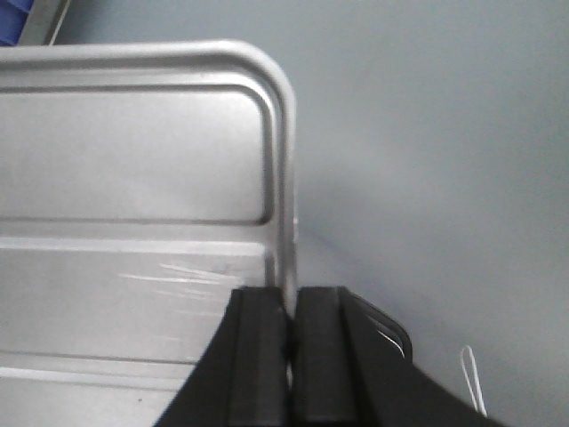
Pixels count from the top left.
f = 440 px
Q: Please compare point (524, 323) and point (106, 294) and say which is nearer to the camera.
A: point (106, 294)
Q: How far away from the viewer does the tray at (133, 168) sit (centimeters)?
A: 12.0
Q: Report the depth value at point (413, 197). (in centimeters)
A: 94.3
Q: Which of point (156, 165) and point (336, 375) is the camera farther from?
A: point (156, 165)
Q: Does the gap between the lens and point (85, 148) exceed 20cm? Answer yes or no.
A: no
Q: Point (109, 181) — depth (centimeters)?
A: 12.2
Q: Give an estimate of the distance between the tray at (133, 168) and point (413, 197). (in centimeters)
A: 88.3
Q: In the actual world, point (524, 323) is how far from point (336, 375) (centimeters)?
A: 101.6
